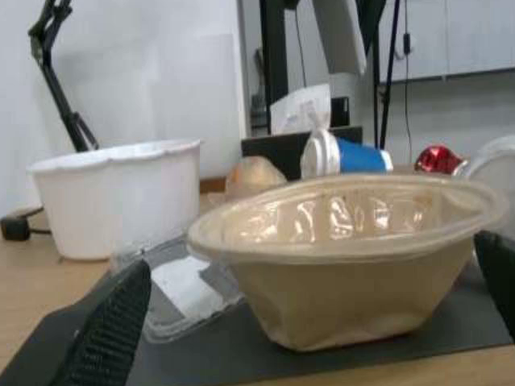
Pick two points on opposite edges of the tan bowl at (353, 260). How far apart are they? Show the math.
Actual size ≈ 11.1 cm
Opposite edges: (338, 175), (368, 340)
Apparent size = sqrt((368 - 338)^2 + (340 - 175)^2) = 168 px
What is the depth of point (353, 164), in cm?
52.2
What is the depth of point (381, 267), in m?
0.201
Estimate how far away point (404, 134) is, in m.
2.867
